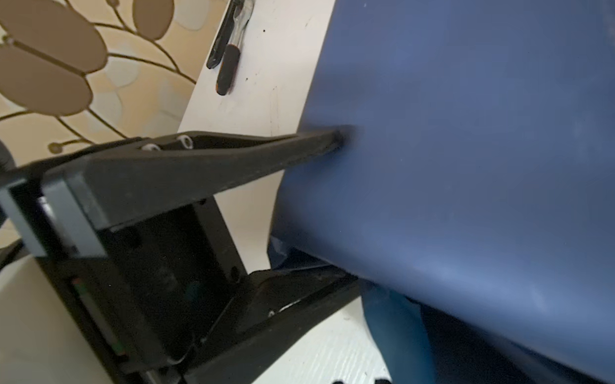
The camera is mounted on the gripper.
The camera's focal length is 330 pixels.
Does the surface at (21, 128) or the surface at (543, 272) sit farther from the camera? The surface at (21, 128).
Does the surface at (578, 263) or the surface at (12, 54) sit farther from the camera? The surface at (12, 54).
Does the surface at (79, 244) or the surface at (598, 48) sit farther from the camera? The surface at (79, 244).
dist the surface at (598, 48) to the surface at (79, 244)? 15 cm.
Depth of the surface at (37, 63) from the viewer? 57 cm.
